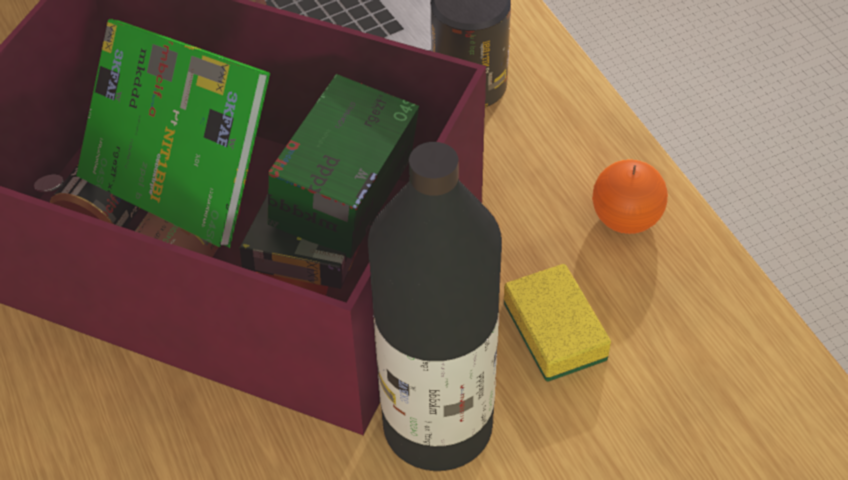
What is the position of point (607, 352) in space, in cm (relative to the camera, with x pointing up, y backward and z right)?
(-9.1, -105.1, 14.9)

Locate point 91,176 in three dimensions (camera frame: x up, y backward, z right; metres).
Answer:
(0.053, -1.084, -0.279)

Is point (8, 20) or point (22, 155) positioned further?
point (8, 20)

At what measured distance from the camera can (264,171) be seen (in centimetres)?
119.5

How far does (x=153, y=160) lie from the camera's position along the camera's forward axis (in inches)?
40.53

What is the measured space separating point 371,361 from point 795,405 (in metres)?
0.343

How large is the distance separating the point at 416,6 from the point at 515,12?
0.336ft

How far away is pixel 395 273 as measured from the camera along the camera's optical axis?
0.824 m

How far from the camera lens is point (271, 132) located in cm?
120.9

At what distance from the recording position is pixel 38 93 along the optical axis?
1127mm

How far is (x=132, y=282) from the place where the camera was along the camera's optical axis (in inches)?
38.80

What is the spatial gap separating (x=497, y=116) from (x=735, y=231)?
31.04 inches

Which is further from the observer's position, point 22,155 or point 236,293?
point 22,155

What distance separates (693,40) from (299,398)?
4.455 feet

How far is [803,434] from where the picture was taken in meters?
1.017

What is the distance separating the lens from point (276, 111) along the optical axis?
1.182 m

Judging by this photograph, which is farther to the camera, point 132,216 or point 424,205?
point 132,216
